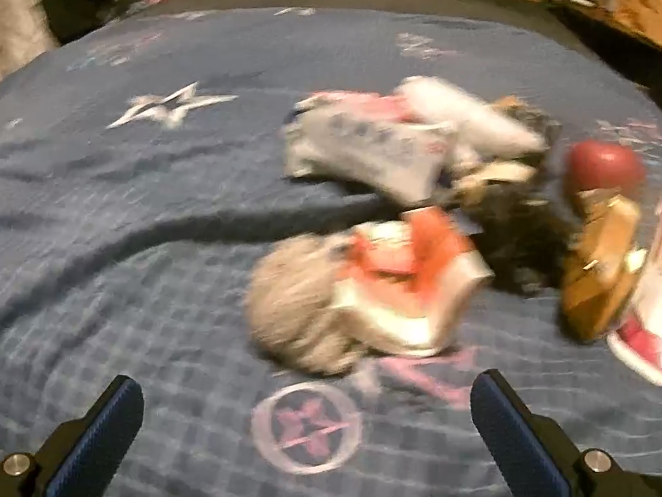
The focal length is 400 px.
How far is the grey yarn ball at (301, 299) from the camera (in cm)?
17.8
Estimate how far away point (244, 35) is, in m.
0.632
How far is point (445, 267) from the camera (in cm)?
17.7
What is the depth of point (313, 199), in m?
0.263
